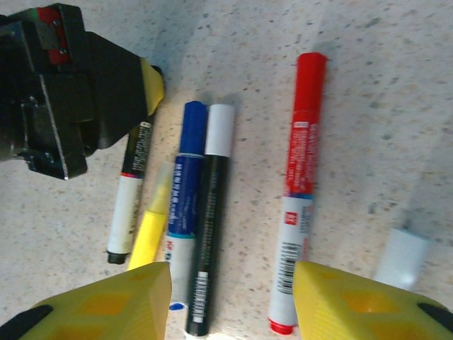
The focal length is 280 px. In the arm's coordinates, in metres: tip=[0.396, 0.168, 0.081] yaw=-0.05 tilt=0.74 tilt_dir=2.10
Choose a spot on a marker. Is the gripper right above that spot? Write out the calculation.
Marker: pixel (301, 166)
Spot straight below the gripper: (279, 254)
Offset right in the picture ≈ 0.013 m
Offset up in the picture ≈ 0.044 m
Picture right, in the arm's axes = (cos(yaw), sin(yaw)) = (cos(-0.05), sin(-0.05)) = (0.999, -0.050)
Picture up, in the arm's axes = (-sin(yaw), cos(yaw)) = (0.050, 0.999)
Move = offset right * picture right + offset up * picture up = 0.013 * (0.999, -0.050) + 0.044 * (0.050, 0.999) = (0.015, 0.043) m
New position = tip + move = (0.396, 0.168) + (0.015, 0.043) = (0.411, 0.211) m
Length of the move = sqrt(0.015^2 + 0.043^2) = 0.046 m
Lined up (within 0.02 m)? 0.046 >= 0.02, so no
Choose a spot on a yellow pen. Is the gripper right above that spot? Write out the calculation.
Yellow pen: pixel (153, 222)
Spot straight below the gripper: (279, 254)
Offset right in the picture ≈ -0.088 m
Offset up in the picture ≈ 0.015 m
Picture right, in the arm's axes = (cos(yaw), sin(yaw)) = (cos(-0.05), sin(-0.05)) = (0.999, -0.050)
Picture up, in the arm's axes = (-sin(yaw), cos(yaw)) = (0.050, 0.999)
Move = offset right * picture right + offset up * picture up = -0.088 * (0.999, -0.050) + 0.015 * (0.050, 0.999) = (-0.087, 0.019) m
New position = tip + move = (0.396, 0.168) + (-0.087, 0.019) = (0.309, 0.187) m
Length of the move = sqrt((-0.087)^2 + 0.019^2) = 0.089 m
Lined up (within 0.02 m)? 0.089 >= 0.02, so no
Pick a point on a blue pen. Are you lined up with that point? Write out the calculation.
Blue pen: pixel (181, 229)
Spot straight below the gripper: (279, 254)
Offset right in the picture ≈ -0.060 m
Offset up in the picture ≈ 0.011 m
Picture right, in the arm's axes = (cos(yaw), sin(yaw)) = (cos(-0.05), sin(-0.05)) = (0.999, -0.050)
Picture up, in the arm's axes = (-sin(yaw), cos(yaw)) = (0.050, 0.999)
Move = offset right * picture right + offset up * picture up = -0.060 * (0.999, -0.050) + 0.011 * (0.050, 0.999) = (-0.059, 0.014) m
New position = tip + move = (0.396, 0.168) + (-0.059, 0.014) = (0.337, 0.182) m
Length of the move = sqrt((-0.059)^2 + 0.014^2) = 0.061 m
Lined up (within 0.02 m)? 0.061 >= 0.02, so no
